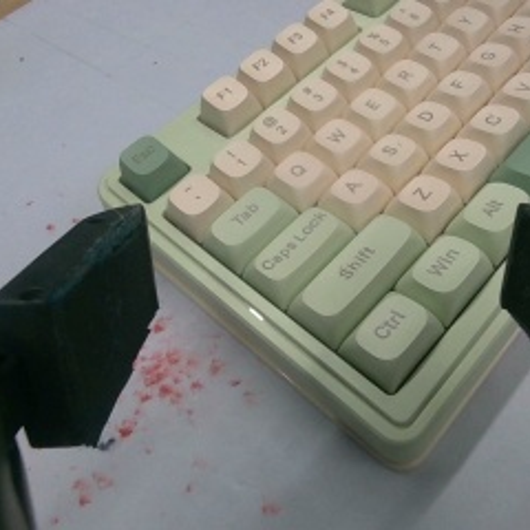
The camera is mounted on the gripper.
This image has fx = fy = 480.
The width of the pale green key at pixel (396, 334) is 2 cm.
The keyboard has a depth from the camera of 16 cm.
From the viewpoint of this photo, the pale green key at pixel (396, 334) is 12 cm away.
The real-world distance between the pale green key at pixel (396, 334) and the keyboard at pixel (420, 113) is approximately 8 cm.
